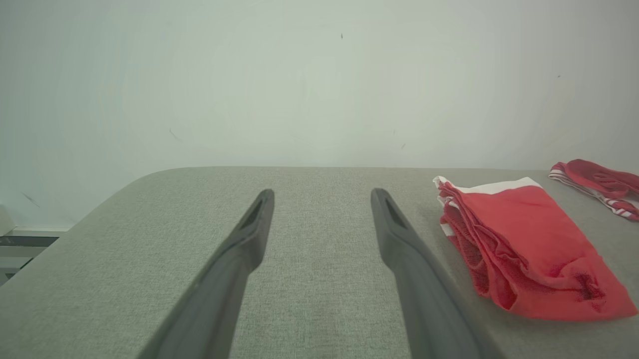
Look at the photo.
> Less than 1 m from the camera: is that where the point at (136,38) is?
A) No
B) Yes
B
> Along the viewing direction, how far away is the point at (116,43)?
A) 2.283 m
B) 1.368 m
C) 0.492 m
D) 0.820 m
C
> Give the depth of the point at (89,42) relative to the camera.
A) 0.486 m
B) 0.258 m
A
